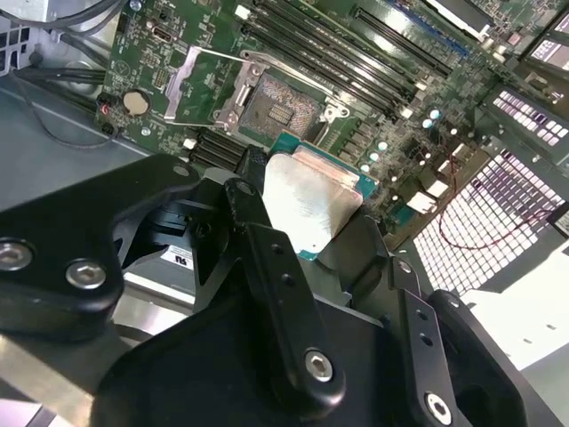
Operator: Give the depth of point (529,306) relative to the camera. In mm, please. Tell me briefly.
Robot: It's 474 millimeters away.
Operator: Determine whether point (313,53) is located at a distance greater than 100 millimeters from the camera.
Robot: yes
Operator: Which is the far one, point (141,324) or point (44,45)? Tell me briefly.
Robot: The more distant is point (141,324).
